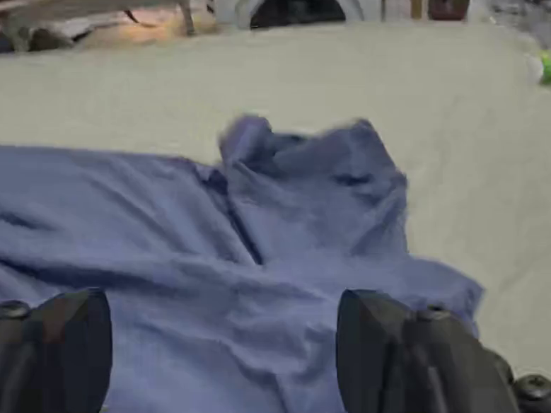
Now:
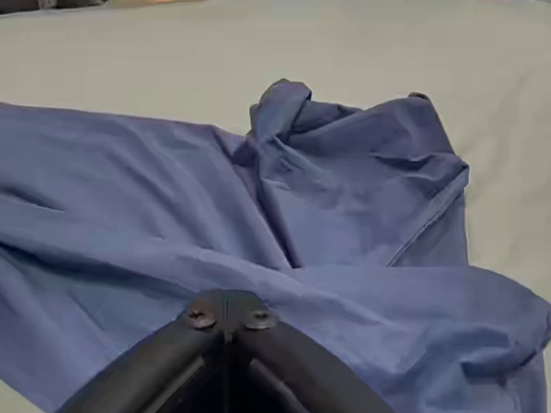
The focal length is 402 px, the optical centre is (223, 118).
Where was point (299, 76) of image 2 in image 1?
[259, 110]
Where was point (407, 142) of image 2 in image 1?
[354, 161]
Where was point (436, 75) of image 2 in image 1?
[382, 101]
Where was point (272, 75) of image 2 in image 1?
[235, 110]
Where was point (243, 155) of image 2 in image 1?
[214, 180]
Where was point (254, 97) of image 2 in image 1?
[221, 130]
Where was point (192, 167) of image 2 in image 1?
[170, 191]
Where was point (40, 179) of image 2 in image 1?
[37, 207]
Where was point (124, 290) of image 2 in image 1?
[119, 292]
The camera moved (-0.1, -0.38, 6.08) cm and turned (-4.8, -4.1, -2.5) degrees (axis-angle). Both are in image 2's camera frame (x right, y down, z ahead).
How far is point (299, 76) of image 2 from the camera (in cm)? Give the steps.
Match in image 1: (259, 110)
Lens distortion: small
Without the rotation = (259, 110) rotated by (4.8, 4.1, 2.5) degrees = (290, 78)
Parallax in x = 290 - 299 = -9 px, too small to triangulate
Estimated depth ≈ 50.5 cm
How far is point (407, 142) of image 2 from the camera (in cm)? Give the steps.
Match in image 1: (354, 161)
Lens distortion: too large to triangulate
Estimated depth ≈ 31.1 cm
